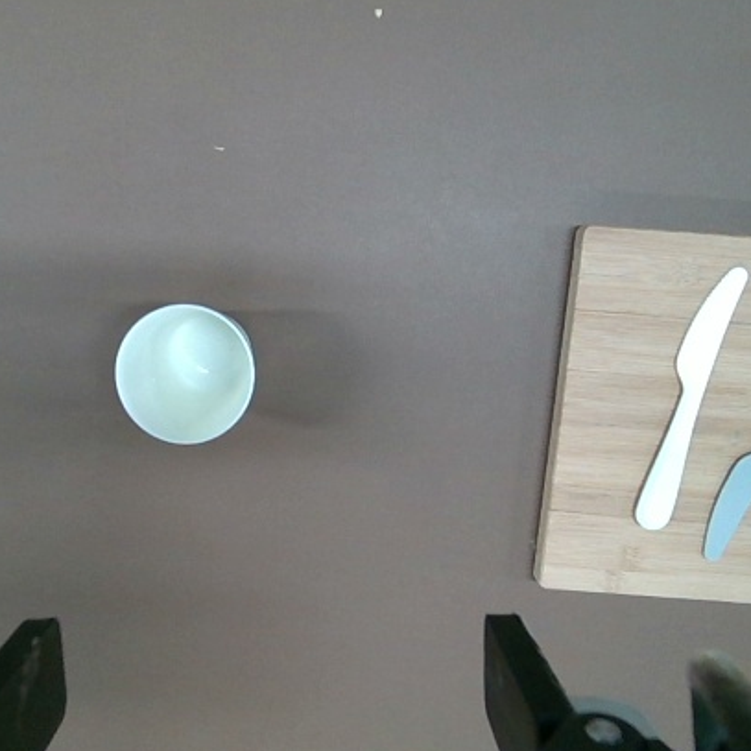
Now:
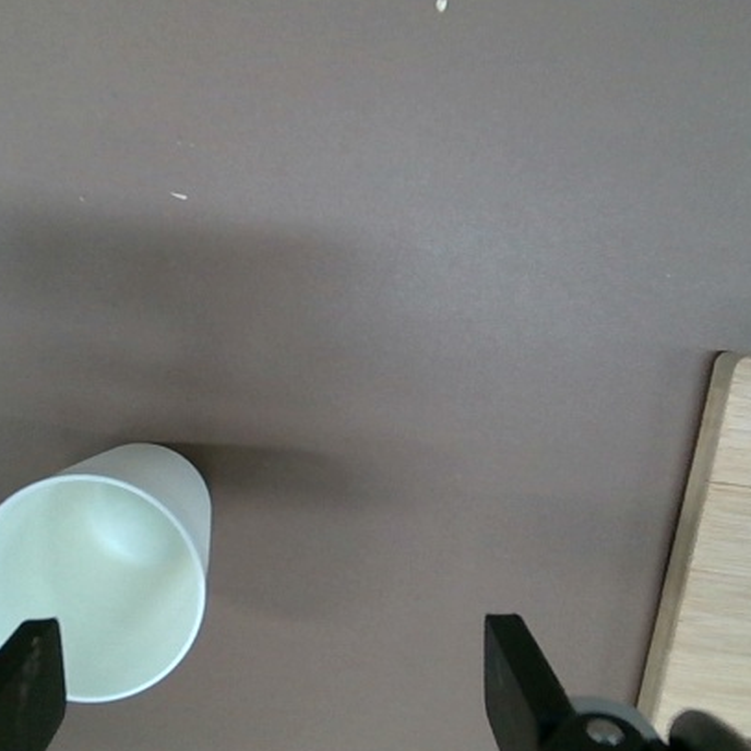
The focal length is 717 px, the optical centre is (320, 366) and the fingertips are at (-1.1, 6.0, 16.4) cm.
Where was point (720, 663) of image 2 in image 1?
[594, 432]
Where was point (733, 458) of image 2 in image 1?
[589, 292]
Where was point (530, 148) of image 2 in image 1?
[443, 100]
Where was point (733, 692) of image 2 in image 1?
[604, 452]
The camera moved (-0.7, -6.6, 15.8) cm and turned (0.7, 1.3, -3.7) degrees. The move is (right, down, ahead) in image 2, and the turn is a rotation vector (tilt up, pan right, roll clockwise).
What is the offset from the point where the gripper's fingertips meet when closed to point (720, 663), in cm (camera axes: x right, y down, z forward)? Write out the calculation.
Match in image 1: (594, 432)
Lens distortion: small
With the camera's turn undone = (594, 432) rotated by (-0.7, -1.3, 3.7) degrees = (571, 457)
Disparity in y = 457 - 663 = -206 px
Pixels from centre = 457 - 366 = 91 px
Depth = (focal length · move down - pixels from centre · move ahead) / disparity = (717 · (-6.6) - 91 · 15.8) / (-206) = (-4732.2 - 1437.8) / (-206) = -6170 / (-206) = 30.0 cm
Right of the camera ≈ 17.0 cm
Down from the camera ≈ 12.6 cm
From the fingertips = (right, down, depth) - fingertips = (17.0, 12.6, 30.0) - (-1.1, 6.0, 16.4) = (18.1, 6.6, 13.6) cm
Would closing now pinch that exact spot? no
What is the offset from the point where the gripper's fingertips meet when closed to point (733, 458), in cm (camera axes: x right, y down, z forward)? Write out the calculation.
Match in image 1: (589, 292)
Lens distortion: small
With the camera's turn undone = (589, 292) rotated by (-0.7, -1.3, 3.7) degrees = (574, 318)
Disparity in x = 574 - 733 = -159 px
Pixels from centre = 574 - 320 = 254 px
Depth = (focal length · move right - pixels from centre · move ahead) / disparity = (717 · (-0.7) - 254 · 15.8) / (-159) = (-501.9 - 4013.2) / (-159) = -4515.1 / (-159) = 28.4 cm
Right of the camera ≈ 16.6 cm
Down from the camera ≈ 3.7 cm
From the fingertips = (right, down, depth) - fingertips = (16.6, 3.7, 28.4) - (-1.1, 6.0, 16.4) = (17.7, -2.3, 12.0) cm
Would closing now pinch that exact spot? no
